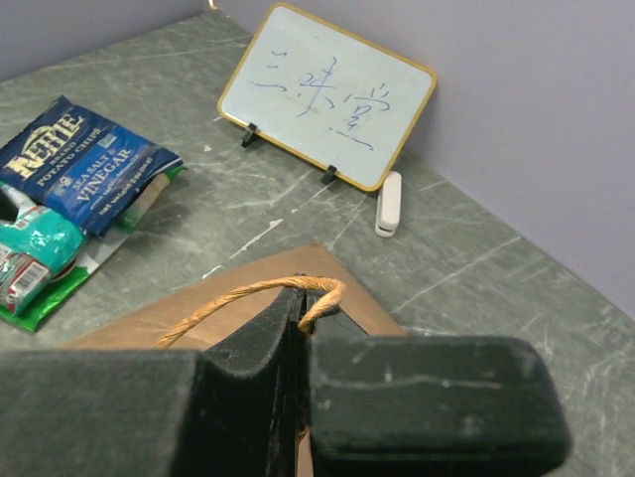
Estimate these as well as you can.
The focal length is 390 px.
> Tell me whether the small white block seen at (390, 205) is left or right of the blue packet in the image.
right
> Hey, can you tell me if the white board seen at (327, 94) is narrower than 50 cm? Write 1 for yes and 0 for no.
1
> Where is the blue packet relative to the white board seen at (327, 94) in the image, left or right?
left
